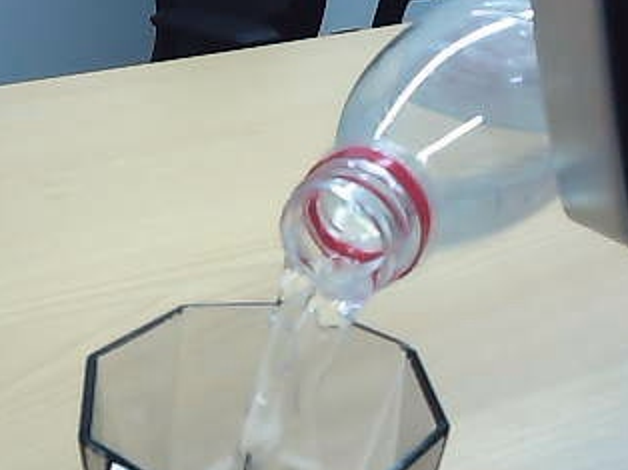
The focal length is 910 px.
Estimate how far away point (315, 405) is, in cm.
23.6
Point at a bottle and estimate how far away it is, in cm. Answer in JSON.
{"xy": [437, 161], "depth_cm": 21.3}
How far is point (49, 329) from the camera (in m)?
0.416
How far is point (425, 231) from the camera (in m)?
0.212
